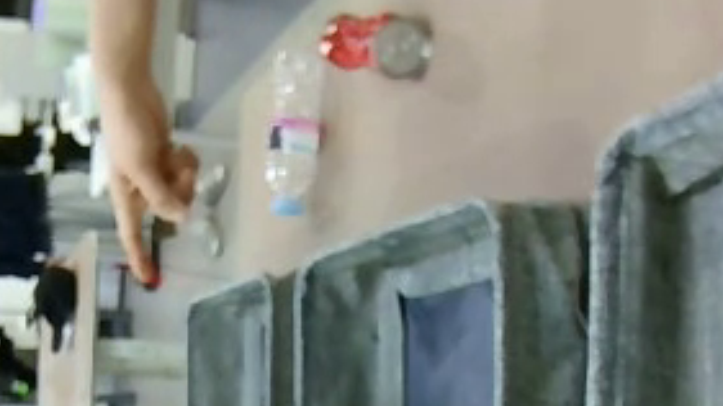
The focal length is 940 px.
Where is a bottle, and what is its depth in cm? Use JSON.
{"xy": [297, 73], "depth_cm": 94.2}
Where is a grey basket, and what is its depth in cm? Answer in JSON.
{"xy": [518, 247], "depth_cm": 51.5}
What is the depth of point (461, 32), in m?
0.695
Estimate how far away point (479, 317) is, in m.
0.654
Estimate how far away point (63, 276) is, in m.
2.507
